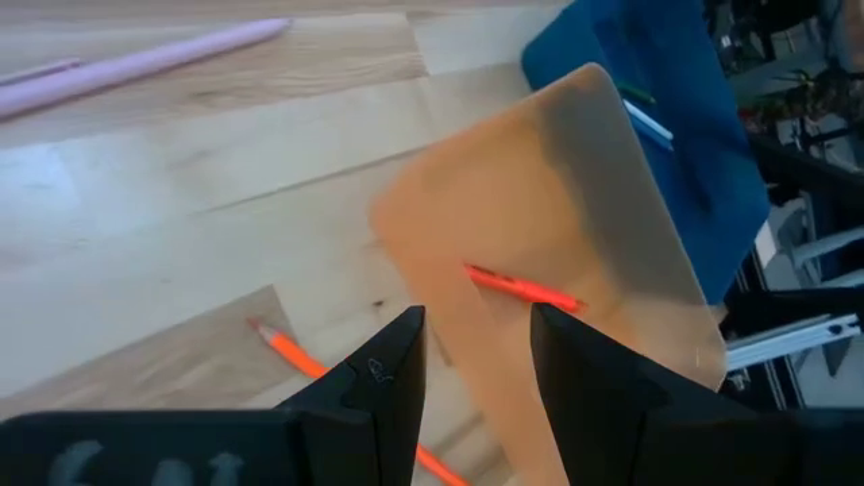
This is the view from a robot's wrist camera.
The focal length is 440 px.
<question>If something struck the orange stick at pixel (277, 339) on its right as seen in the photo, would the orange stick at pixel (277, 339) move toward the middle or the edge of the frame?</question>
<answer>the edge</answer>
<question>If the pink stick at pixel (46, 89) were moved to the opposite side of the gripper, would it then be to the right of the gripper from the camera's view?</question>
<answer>yes</answer>
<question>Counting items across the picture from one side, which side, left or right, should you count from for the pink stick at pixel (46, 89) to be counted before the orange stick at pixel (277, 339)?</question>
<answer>left</answer>
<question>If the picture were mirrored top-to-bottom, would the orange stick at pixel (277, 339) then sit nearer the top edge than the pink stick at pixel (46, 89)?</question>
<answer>yes</answer>
